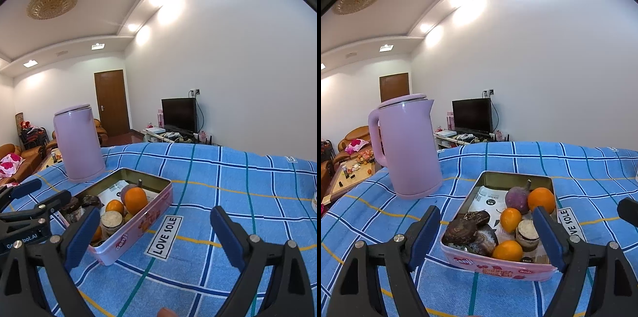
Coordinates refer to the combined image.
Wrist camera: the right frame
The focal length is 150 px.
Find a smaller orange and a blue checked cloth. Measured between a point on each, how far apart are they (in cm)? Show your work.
Smaller orange: at (510, 219), depth ≈ 21.6 cm
Blue checked cloth: at (594, 170), depth ≈ 37.0 cm
Difference across the image ≈ 30.0 cm
Depth difference = 37.0 − 21.6 = 15.4 cm
Straight-line distance = √(difference across the image² + depth difference²) = √(30.0² + 15.4²) = 33.7 cm
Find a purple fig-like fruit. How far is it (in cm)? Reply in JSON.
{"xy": [517, 199], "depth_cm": 24.3}
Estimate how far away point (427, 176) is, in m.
0.323
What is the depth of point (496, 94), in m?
1.715
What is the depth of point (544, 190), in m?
0.218
